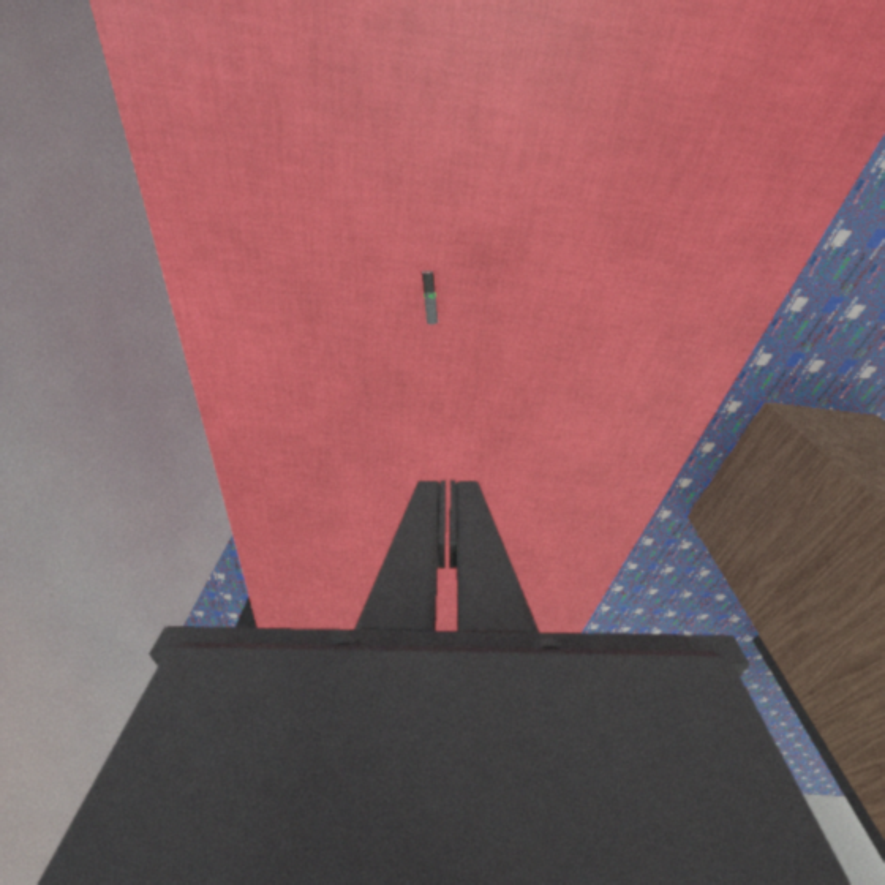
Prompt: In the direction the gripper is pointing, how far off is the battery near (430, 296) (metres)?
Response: 0.273 m

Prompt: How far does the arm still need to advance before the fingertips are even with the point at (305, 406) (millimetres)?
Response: 285 mm

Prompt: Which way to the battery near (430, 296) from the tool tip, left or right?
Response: left

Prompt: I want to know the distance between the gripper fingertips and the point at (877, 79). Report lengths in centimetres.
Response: 41.4 cm

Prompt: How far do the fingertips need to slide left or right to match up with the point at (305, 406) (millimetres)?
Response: left by 149 mm

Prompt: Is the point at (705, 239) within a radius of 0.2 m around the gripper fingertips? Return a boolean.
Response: false

